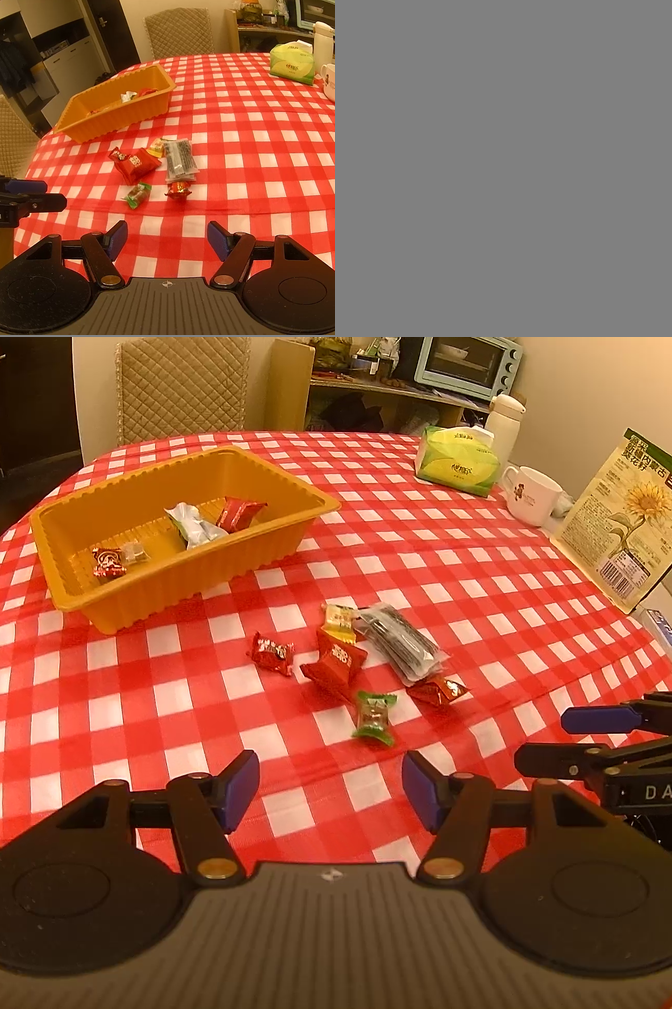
Q: Compare the depth of the sunflower seed bag @ [636, 519] and the table @ [135, 699]; which is closer to the camera?
A. the table B. the sunflower seed bag
A: A. the table
Q: Need depth of the point at [186, 898] from the camera.
A. 74 mm B. 103 mm C. 53 mm D. 145 mm
A: C. 53 mm
Q: The point at [49, 724] — depth?
A. 407 mm B. 237 mm
A: B. 237 mm
Q: the camera and the point at [410, 657] less than 500 mm apart?
A. No B. Yes
A: B. Yes
Q: How far off is the sunflower seed bag @ [636, 519] from the table @ [135, 699]?
A. 441 mm B. 688 mm
A: B. 688 mm
Q: what is distance of the point at [275, 823] to the camera
A. 457 mm B. 231 mm C. 59 mm D. 117 mm
A: B. 231 mm
Q: Quick one: the point at [605, 572] or the point at [145, 510], which is farther out from the camera?
A. the point at [605, 572] B. the point at [145, 510]
A: A. the point at [605, 572]
Q: distance camera the point at [629, 834]
A. 58 mm B. 106 mm
A: A. 58 mm
